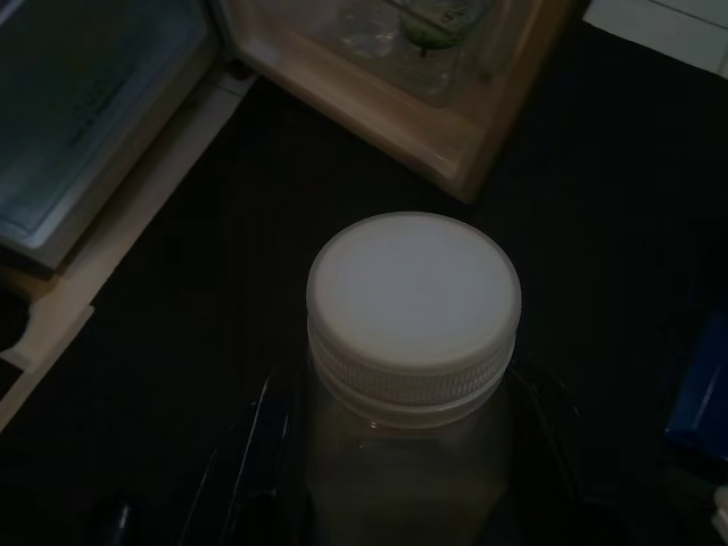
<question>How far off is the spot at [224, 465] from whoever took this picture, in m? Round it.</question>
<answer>Depth: 0.07 metres.</answer>
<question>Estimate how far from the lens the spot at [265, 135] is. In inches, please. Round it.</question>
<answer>Somewhere near 18 inches.</answer>
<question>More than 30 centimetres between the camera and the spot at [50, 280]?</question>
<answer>yes</answer>
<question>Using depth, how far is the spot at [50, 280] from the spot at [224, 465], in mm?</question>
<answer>Around 438 millimetres, point to point.</answer>
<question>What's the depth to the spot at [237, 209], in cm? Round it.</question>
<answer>Roughly 43 centimetres from the viewpoint.</answer>
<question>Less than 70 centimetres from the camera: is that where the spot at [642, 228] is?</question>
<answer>yes</answer>
